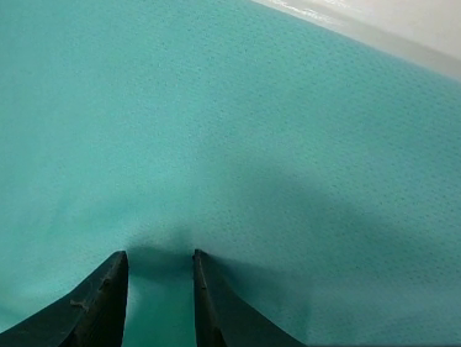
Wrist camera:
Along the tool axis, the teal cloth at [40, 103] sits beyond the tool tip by 4.2 centimeters.
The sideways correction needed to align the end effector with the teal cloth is 3.9 centimeters left.
